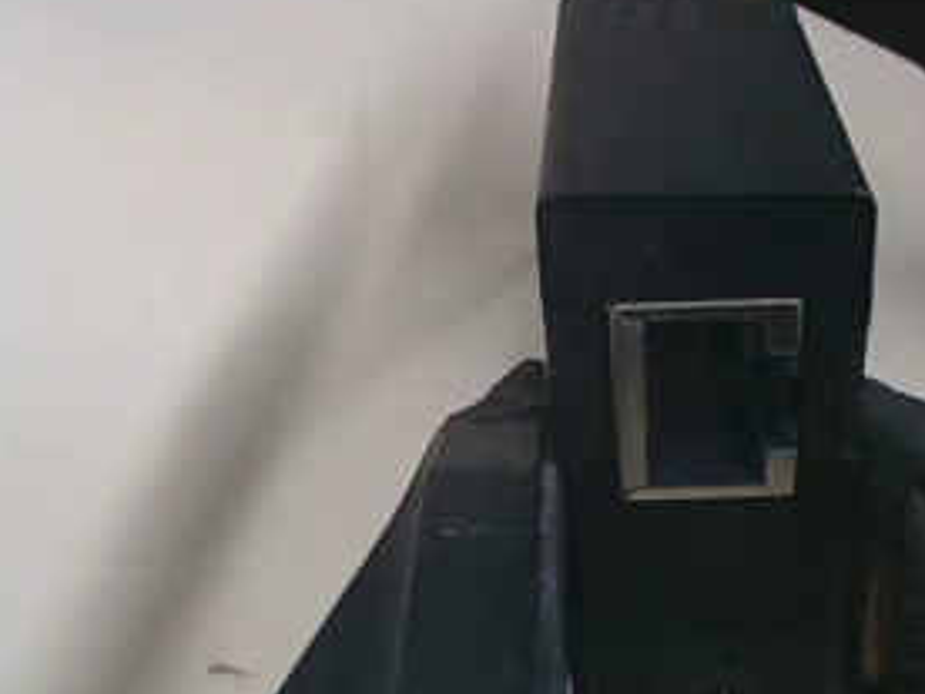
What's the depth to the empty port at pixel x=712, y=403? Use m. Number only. 0.081
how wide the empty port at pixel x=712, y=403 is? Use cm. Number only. 1.1
